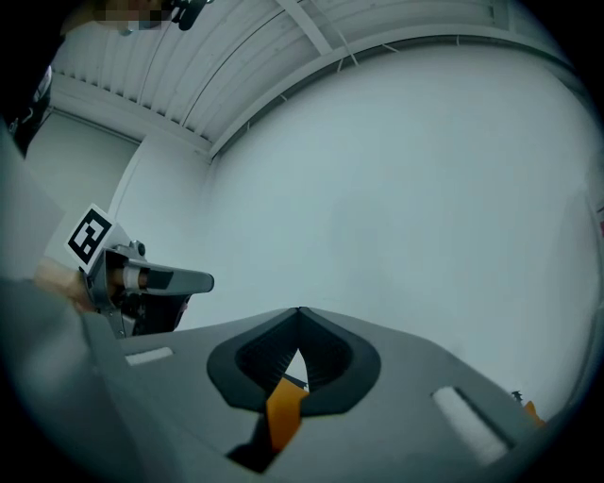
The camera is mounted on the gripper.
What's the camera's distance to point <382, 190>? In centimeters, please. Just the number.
46.1
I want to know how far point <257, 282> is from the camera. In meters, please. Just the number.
0.729
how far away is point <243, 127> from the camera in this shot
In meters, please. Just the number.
1.431
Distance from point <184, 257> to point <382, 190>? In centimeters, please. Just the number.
193.4
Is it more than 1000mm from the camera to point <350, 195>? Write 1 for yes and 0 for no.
0
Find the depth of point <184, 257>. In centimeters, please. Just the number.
137.7
